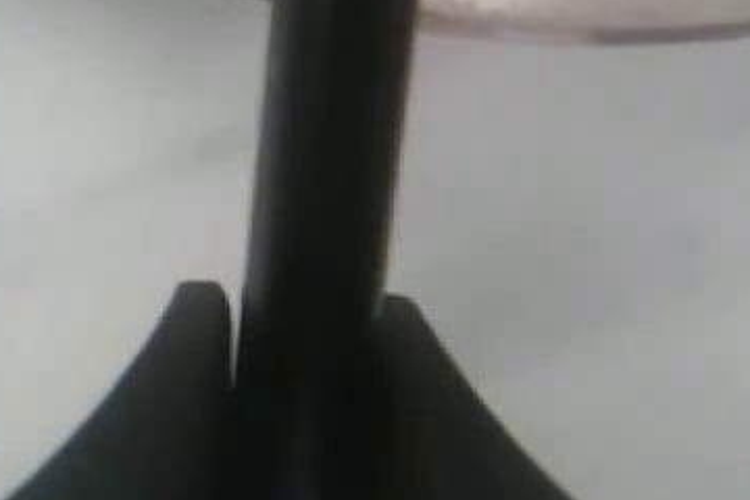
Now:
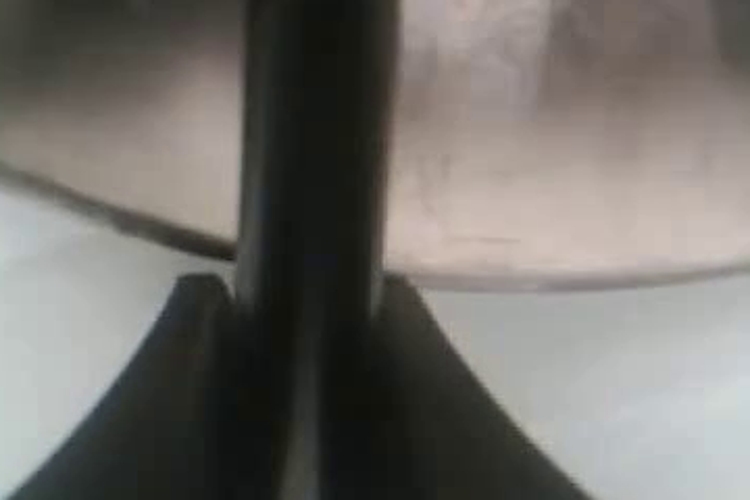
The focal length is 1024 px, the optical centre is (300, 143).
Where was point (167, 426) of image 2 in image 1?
on the gripper
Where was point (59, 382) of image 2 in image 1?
out of view
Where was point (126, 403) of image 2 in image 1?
on the gripper
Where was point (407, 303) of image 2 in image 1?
on the gripper
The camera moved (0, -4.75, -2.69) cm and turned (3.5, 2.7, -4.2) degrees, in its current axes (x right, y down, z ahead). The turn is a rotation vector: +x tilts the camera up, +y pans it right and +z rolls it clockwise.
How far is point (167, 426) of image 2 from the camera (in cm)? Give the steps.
Match in image 1: it moves with the camera, so can't triangulate
Depth by eye ≈ 8.4 cm
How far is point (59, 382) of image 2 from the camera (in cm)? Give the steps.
Match in image 1: out of view, so can't triangulate
Depth by eye ≈ 14.6 cm
